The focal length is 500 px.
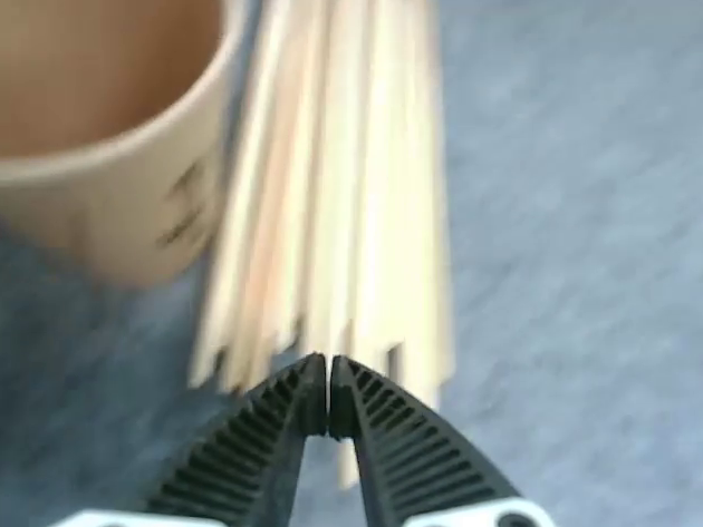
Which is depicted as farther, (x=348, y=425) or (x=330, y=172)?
(x=330, y=172)

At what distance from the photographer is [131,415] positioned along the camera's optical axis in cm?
14.0

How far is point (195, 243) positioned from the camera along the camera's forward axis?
0.151 meters

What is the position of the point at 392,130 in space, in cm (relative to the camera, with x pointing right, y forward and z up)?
(1.5, 18.4, 4.9)

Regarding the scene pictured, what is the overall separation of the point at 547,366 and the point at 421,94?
4.32 inches

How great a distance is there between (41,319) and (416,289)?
111 mm

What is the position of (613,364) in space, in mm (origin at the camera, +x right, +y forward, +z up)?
(93, 177, -36)

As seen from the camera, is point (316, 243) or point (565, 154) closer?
point (316, 243)

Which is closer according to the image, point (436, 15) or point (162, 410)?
point (162, 410)

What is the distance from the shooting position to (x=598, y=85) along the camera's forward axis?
0.212 meters

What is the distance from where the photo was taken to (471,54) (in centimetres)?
20.2

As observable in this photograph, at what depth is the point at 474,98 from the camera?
19.6 cm

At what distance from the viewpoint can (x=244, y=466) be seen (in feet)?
0.287

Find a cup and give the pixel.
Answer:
(98, 119)

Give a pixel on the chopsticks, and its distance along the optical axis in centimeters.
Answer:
(339,198), 17.2 centimeters

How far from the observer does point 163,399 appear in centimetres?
14.3

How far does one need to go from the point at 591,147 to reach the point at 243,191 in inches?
5.47

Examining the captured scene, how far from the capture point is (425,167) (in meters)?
0.183
